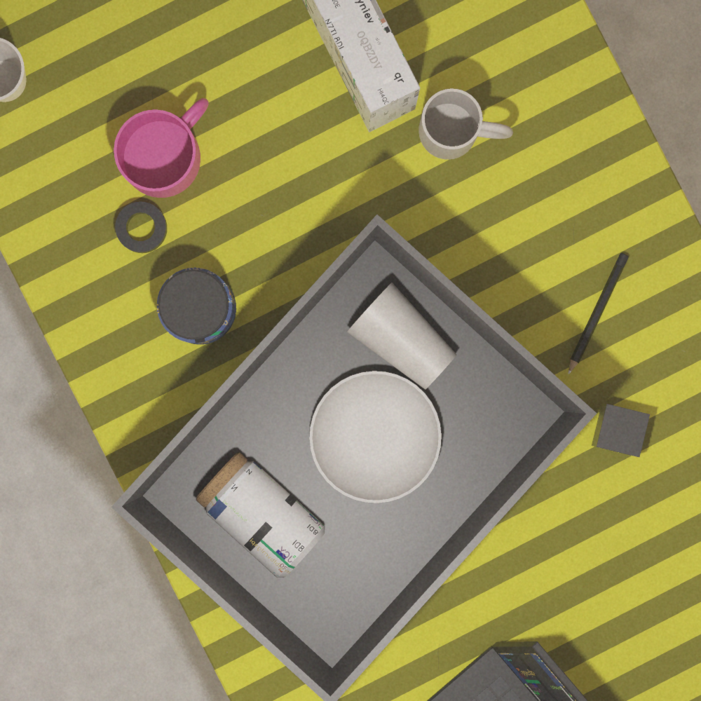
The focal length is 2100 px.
So how long's the cup near (403, 337), in m? A rough figure will do. Digits only.
=> 0.1
Measured side to side, is the cup near (403, 337) larger than 0.04 m?
=> yes
In this picture, how far from the camera is the block near (620, 430), in m? A rough figure will do. Digits only.
=> 2.3
